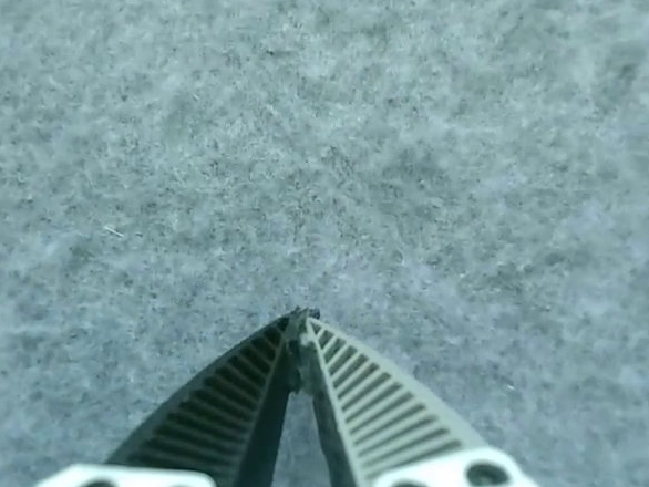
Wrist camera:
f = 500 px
1. Let me check the distance from the point at (269, 116) to the point at (562, 184). Measure in millimetres.
84 mm
2. Find the depth of the point at (562, 184). Measure in millimetres.
138 mm
3. the depth at the point at (269, 116) in millimetres?
144 mm
4. How far do you reckon the point at (394, 146) is from the point at (220, 360) in millimetres?
75 mm
5. the point at (613, 474) further than 60 mm from cam
Answer yes or no.
yes
6. I'd like to know the distance between the point at (119, 48) and the point at (431, 261). Measure in millimetres.
110 mm
